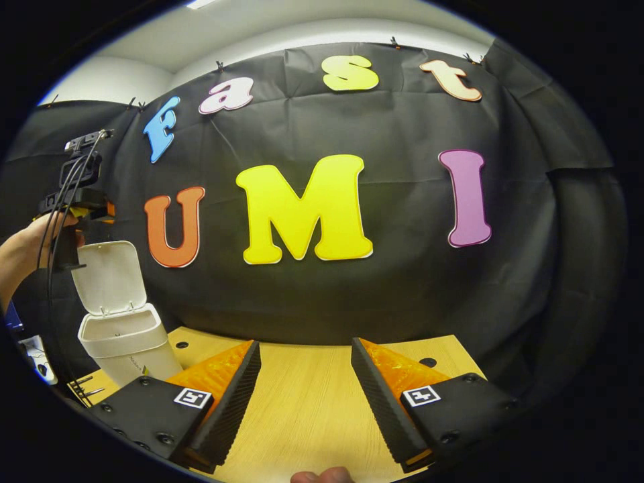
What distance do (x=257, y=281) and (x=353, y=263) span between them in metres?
0.29

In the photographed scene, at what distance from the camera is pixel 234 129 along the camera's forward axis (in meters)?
0.60

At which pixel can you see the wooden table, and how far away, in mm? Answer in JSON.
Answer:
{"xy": [306, 408], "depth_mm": 375}

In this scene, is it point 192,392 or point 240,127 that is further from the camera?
point 240,127

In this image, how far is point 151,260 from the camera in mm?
674

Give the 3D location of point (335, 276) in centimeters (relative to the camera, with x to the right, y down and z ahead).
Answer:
(3.9, 10.8, 58.7)

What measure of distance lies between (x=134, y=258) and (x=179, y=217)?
0.971ft

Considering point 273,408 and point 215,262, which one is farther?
point 215,262

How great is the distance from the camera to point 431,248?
54.6 centimetres

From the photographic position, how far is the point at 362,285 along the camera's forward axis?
0.58 m

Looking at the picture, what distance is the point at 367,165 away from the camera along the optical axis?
55.7 centimetres

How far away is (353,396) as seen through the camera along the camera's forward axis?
0.41 metres

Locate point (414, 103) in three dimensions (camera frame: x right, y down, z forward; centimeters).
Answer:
(32.0, -52.4, 52.8)

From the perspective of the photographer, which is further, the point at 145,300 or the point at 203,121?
the point at 203,121

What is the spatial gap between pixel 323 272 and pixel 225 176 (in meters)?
0.45

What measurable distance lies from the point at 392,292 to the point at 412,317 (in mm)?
136

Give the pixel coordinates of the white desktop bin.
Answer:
(125, 341)

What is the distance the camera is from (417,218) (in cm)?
54.3

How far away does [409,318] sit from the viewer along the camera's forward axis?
60.6 cm
